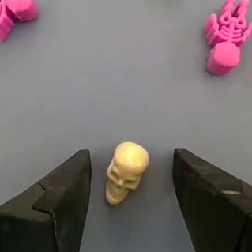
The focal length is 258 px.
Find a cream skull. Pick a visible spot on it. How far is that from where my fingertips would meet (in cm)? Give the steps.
Where the fingertips would meet: pixel (134, 163), depth ≈ 10.9 cm
Cream skull: pixel (126, 170), depth ≈ 9.9 cm
Forward = object depth - fingertip depth = 9.9 - 10.9 = -1.0 cm
Right of the fingertips ≈ -0.4 cm
Down from the fingertips ≈ 0.1 cm
Distance = √(forward² + right² + down²) = √((-1.0)² + (-0.4)² + 0.1²) = 1.1 cm
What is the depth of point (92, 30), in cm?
12.2
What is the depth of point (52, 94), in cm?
11.7
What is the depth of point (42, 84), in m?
0.12
